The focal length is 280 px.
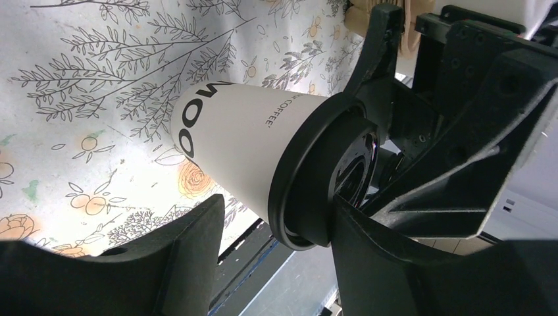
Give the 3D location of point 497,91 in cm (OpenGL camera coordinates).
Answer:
(8.6, 2.7, -11.0)

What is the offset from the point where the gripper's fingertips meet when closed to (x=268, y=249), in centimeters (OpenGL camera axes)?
(-1.3, -9.9, -22.7)

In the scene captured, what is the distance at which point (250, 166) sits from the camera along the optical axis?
0.14 m

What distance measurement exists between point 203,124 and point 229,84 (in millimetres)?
38

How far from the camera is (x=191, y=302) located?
3.63 inches

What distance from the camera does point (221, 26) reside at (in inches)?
7.88

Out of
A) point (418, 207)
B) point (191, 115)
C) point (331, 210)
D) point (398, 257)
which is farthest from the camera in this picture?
point (191, 115)

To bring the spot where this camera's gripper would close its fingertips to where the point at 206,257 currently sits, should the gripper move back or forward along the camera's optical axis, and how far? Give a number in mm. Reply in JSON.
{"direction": "back", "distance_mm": 39}

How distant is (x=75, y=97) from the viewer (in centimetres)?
14.8

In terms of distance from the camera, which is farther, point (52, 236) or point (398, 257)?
point (52, 236)

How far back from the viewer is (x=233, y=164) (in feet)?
0.48

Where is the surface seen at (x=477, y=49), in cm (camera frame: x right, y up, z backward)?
(9.0, 5.1, -12.7)

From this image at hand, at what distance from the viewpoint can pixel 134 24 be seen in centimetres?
15.7

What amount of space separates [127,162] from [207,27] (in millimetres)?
106

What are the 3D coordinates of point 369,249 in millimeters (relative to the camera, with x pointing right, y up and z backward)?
(25, -25, -79)

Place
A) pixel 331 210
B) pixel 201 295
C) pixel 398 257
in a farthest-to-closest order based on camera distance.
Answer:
pixel 331 210
pixel 201 295
pixel 398 257

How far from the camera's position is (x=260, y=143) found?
0.14 meters

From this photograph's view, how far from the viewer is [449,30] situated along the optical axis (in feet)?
0.45

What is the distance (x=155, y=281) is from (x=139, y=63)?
0.14 metres

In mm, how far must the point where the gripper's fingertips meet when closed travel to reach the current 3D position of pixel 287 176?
30

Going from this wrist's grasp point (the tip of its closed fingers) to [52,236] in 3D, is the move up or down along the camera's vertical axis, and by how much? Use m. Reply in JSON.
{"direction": "down", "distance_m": 0.026}

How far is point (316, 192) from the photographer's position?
124mm

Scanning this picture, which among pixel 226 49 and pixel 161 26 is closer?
pixel 161 26

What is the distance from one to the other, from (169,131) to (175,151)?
0.65 inches

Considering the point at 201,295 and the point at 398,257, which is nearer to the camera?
the point at 398,257

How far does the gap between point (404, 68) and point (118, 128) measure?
0.927 ft

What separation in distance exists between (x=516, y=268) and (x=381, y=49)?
16.0cm
